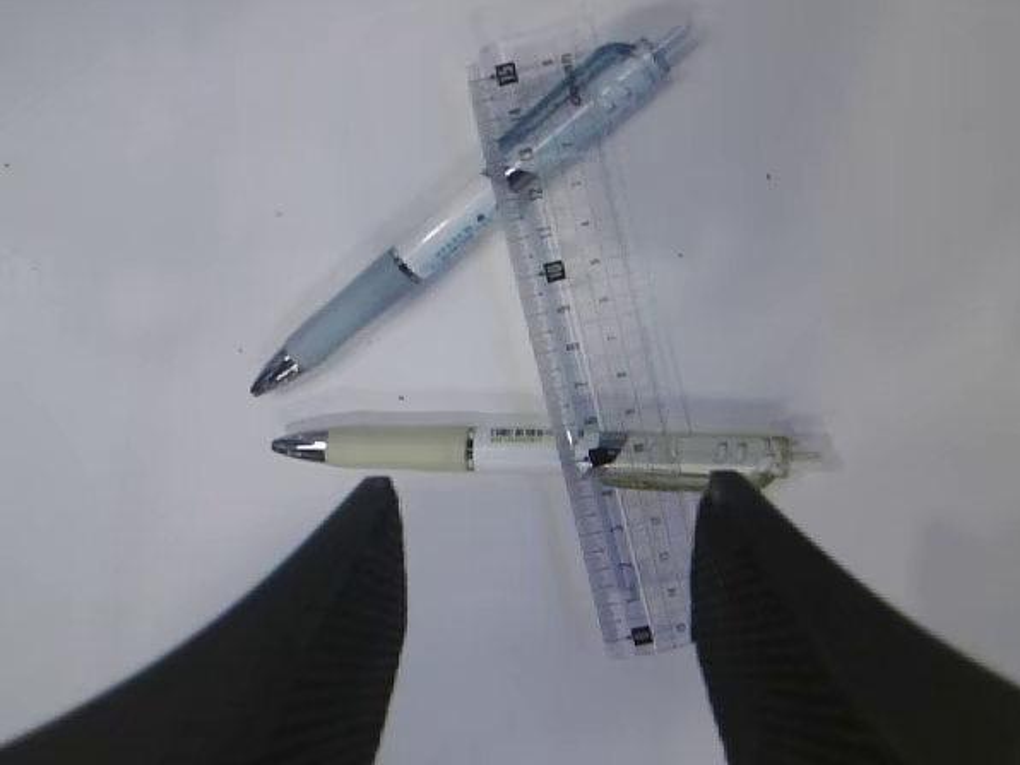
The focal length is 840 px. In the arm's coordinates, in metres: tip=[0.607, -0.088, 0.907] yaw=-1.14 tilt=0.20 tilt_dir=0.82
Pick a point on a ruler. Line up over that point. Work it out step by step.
Ruler: pixel (584, 290)
Where the gripper would land: (565, 320)
Offset right in the image ~ 0.005 m
Offset up in the image ~ 0.009 m
Image right, in the arm's axes = (cos(yaw), sin(yaw)) = (cos(-1.14), sin(-1.14)) = (0.418, -0.909)
Image up, in the arm's axes = (-sin(yaw), cos(yaw)) = (0.909, 0.418)
Move = offset right * image right + offset up * image up = 0.005 * (0.418, -0.909) + 0.009 * (0.909, 0.418) = (0.010, -0.001) m
New position = tip + move = (0.607, -0.088) + (0.010, -0.001) = (0.617, -0.089) m
Length of the move = sqrt(0.010**2 + (-0.001)**2) = 0.010 m
Already lined up (within 0.02 m)? 0.010 < 0.02, so yes
